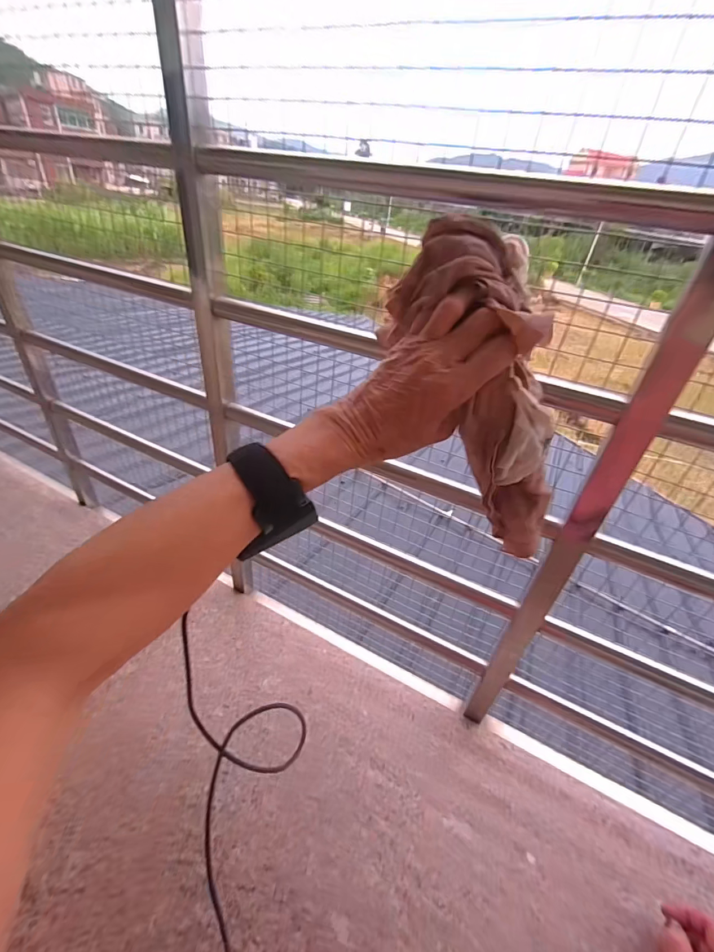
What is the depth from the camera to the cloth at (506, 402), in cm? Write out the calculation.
Opposite edges: (458, 214), (510, 554)
Actual size parallel to the image plane ≈ 25.7 cm
Size in pixels = √((510 − 458)² + (554 − 214)²) = 344 px
Focal length ≈ 400 px
Distance = focal length × actual size ÷ size in pixels = 400 × 25.7 ÷ 344 = 29.9 cm
